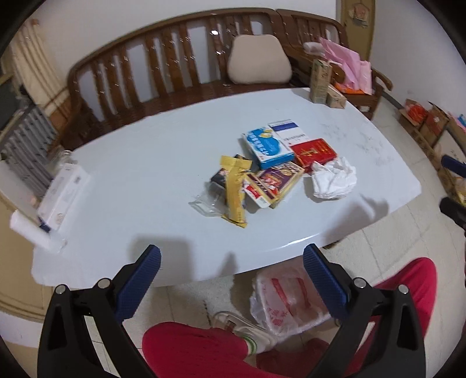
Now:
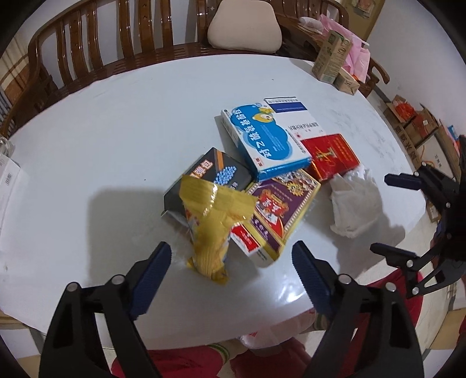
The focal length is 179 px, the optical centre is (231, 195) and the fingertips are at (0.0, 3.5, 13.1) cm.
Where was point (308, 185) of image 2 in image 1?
[295, 170]
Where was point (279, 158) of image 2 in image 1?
[273, 154]
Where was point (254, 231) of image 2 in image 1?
[258, 188]
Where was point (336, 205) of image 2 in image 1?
[314, 180]
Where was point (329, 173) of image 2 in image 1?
[310, 162]
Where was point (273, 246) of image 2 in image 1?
[270, 197]
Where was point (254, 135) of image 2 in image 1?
[260, 145]
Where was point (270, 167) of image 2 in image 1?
[267, 159]
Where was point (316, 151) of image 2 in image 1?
[301, 150]
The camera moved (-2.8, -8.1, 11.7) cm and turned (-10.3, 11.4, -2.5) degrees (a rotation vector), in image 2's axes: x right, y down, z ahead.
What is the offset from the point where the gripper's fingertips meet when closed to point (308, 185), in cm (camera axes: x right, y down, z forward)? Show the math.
Match in image 1: (295, 170)
Lens distortion: small
With the camera's turn undone = (295, 170) rotated by (10.3, -11.4, 2.5) degrees = (260, 140)
Shift in x = 260 - 308 = -48 px
Pixels from centre = 260 - 231 = 29 px
Depth = (focal length · move right - pixels from centre · move ahead) / shift = (179 · (-2.8) - 29 · 11.7) / (-48) = (-501.2 - 339.3) / (-48) = -840.5 / (-48) = 17.5 cm
Right of the camera ≈ 8.0 cm
Down from the camera ≈ -1.1 cm
Offset = (right, down, depth) - fingertips = (8.0, -1.1, 17.5) - (0.0, 3.5, 13.1) = (8.0, -4.6, 4.4) cm
Between the fingers? no
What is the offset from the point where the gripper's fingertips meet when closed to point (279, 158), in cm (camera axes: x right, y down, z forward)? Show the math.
Match in image 1: (273, 154)
Lens distortion: small
With the camera's turn undone = (273, 154) rotated by (10.3, -11.4, 2.5) degrees = (240, 121)
Shift in x = 240 - 279 = -39 px
Pixels from centre = 240 - 231 = 9 px
Depth = (focal length · move right - pixels from centre · move ahead) / shift = (179 · (-2.8) - 9 · 11.7) / (-39) = (-501.2 - 105.3) / (-39) = -606.5 / (-39) = 15.6 cm
Right of the camera ≈ 4.3 cm
Down from the camera ≈ -3.4 cm
Offset = (right, down, depth) - fingertips = (4.3, -3.4, 15.6) - (0.0, 3.5, 13.1) = (4.3, -6.9, 2.5) cm
Between the fingers? no
